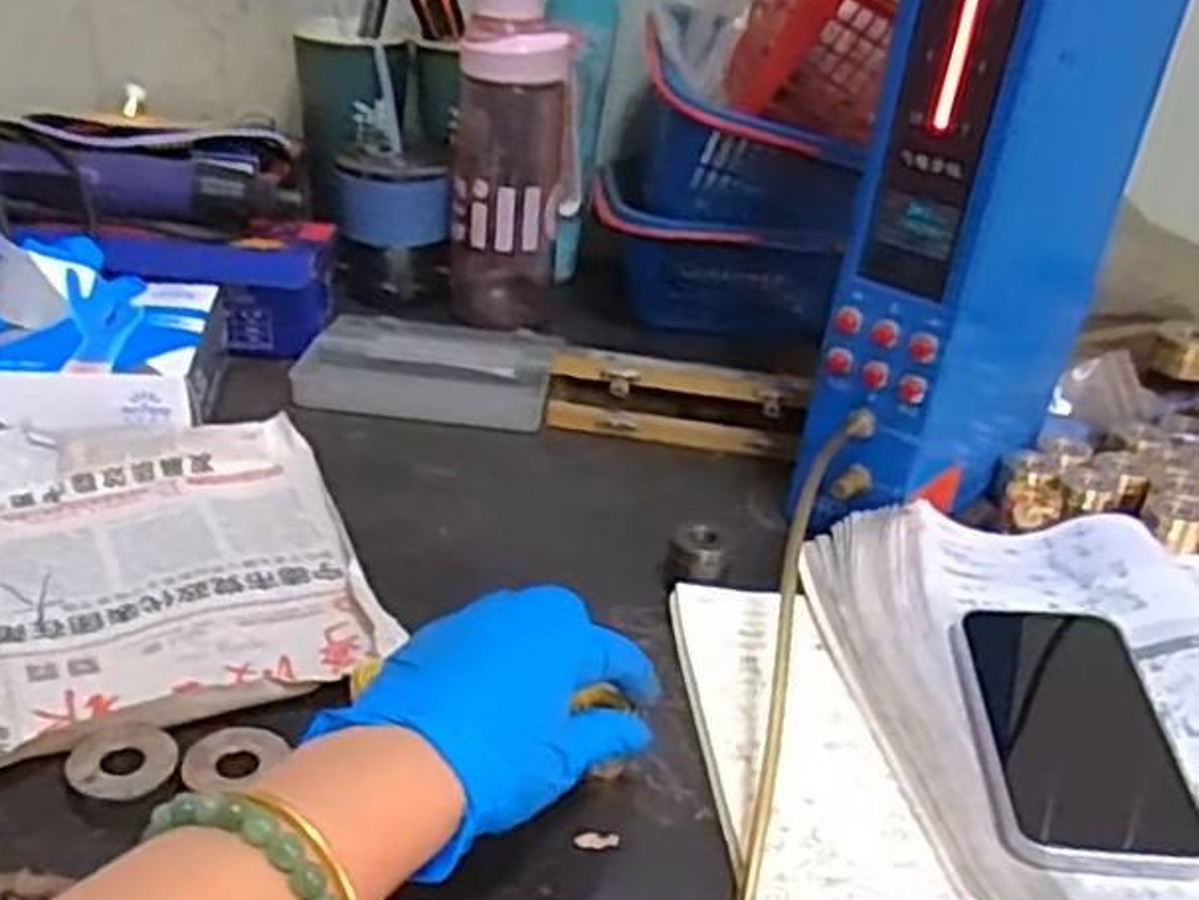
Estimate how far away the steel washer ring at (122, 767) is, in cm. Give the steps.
Opposite edges: (63, 773), (179, 754)
True size ≈ 4.5 cm
Apparent size = √((179 − 63)² + (773 − 754)²) = 118 px
Focal length ≈ 1190 px
Depth = focal length × true size / apparent size = 1190 × 4.5 / 118 = 45.4 cm
